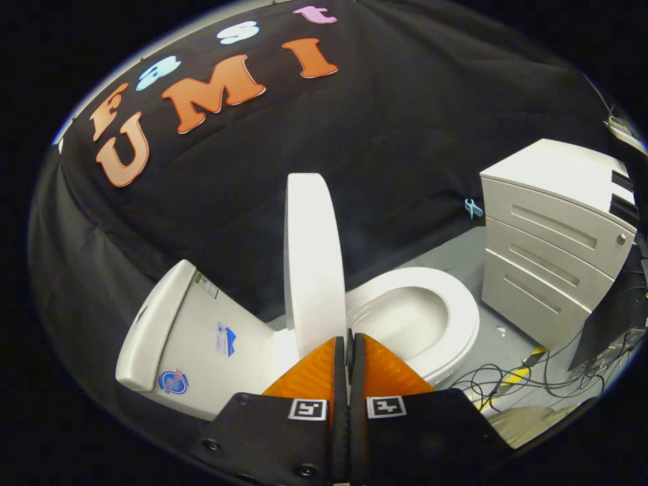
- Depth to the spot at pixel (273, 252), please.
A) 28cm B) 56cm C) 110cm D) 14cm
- C) 110cm
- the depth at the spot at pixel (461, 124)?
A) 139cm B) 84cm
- B) 84cm
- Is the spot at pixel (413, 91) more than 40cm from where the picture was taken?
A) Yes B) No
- A) Yes
